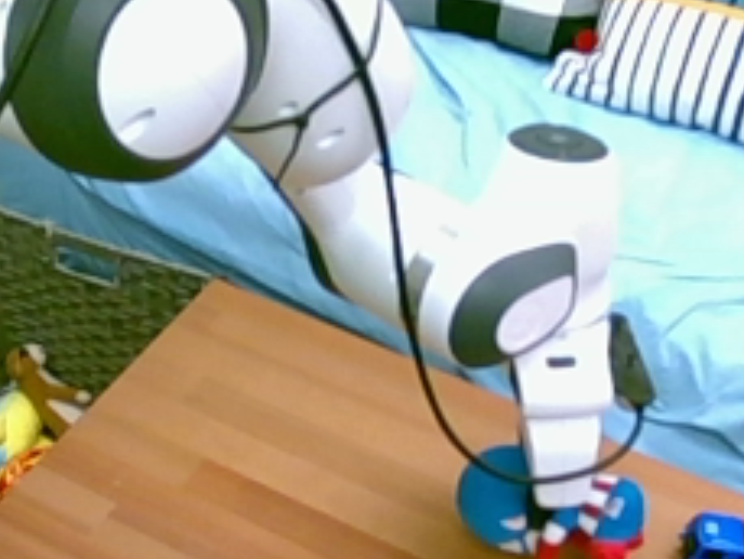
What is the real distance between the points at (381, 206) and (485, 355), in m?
0.126
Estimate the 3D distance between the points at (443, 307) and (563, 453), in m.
0.167
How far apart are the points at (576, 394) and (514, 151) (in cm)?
17.6
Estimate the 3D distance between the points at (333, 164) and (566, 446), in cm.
36.5
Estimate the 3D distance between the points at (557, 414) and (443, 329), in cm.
13.3
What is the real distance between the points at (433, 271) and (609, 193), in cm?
13.3
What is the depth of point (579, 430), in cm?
91.1
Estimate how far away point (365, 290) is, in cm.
87.3
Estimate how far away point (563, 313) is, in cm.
84.9
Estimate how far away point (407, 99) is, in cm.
63.7
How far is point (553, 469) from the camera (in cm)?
92.8
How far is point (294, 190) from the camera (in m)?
0.657
